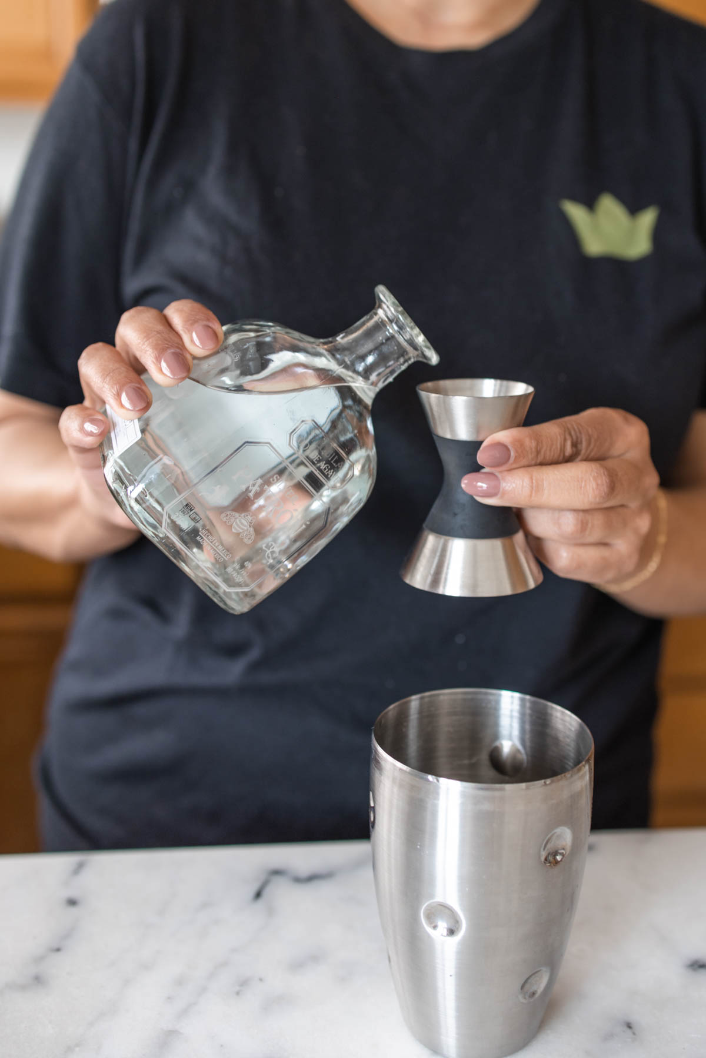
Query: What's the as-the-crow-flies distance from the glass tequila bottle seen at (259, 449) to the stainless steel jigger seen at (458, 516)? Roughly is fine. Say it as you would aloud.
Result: Ninety millimetres
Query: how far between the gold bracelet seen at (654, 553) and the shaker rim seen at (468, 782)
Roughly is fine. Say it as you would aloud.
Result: Two hundred sixty-five millimetres
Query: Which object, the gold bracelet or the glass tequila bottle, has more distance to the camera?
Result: The gold bracelet
